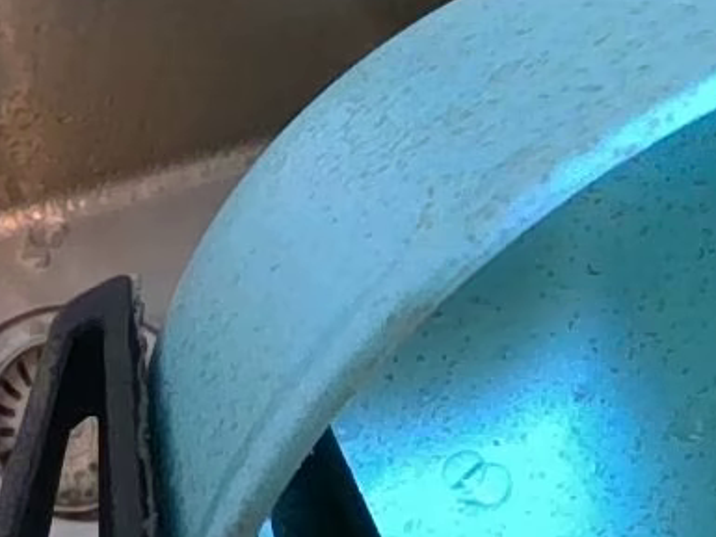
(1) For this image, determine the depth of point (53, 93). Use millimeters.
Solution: Its depth is about 501 mm.
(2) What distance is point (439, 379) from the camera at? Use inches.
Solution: Maybe 7.2 in.
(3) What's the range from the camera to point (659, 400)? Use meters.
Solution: Estimated at 0.193 m.
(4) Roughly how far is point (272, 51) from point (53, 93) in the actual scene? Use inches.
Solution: About 4.3 in, straight-line.
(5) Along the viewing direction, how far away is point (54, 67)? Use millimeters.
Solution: Roughly 488 mm.
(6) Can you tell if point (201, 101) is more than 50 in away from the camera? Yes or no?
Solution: No.
